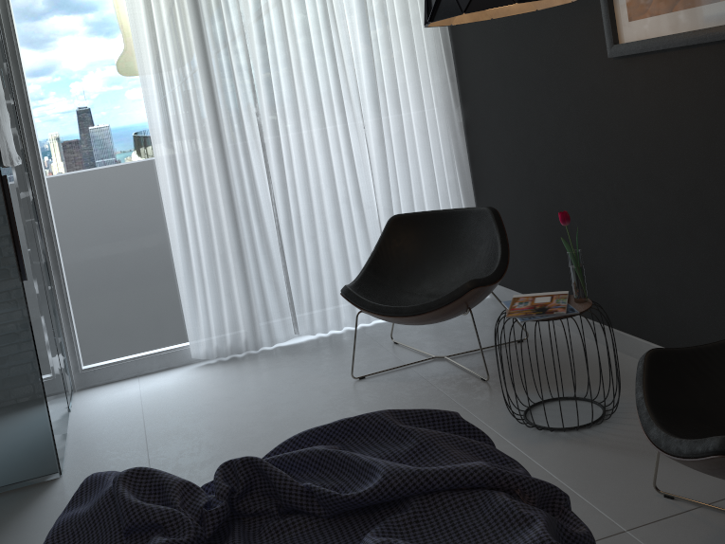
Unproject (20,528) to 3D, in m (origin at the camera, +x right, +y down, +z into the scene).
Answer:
(-1.25, 0.93, 3.13)

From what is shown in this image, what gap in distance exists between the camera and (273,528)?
171cm

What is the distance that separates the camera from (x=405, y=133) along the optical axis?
195 inches

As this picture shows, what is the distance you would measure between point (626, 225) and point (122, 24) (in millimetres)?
2852

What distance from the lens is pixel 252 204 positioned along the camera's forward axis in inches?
187

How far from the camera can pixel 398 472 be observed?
5.42 ft

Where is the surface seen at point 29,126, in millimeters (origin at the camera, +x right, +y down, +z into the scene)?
(-1792, -778, 4381)

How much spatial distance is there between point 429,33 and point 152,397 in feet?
8.46

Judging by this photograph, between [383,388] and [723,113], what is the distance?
6.24ft

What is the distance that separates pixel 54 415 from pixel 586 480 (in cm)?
220

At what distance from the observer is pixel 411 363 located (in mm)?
4220

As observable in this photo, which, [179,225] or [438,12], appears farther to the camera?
[179,225]

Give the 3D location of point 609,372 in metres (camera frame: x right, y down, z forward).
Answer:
(0.97, 0.39, 3.41)

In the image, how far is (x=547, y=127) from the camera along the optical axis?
13.5ft

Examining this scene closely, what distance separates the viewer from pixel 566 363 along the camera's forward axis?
3.92 metres

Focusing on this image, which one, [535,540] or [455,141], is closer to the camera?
[535,540]

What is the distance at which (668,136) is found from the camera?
10.7ft

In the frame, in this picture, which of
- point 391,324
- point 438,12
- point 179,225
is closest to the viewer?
point 438,12

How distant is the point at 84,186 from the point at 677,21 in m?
3.13

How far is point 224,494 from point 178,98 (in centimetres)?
325

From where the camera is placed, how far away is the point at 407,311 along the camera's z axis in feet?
12.6

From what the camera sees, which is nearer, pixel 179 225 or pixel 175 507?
pixel 175 507

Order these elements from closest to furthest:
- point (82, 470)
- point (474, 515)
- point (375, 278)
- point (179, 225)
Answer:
1. point (474, 515)
2. point (82, 470)
3. point (375, 278)
4. point (179, 225)
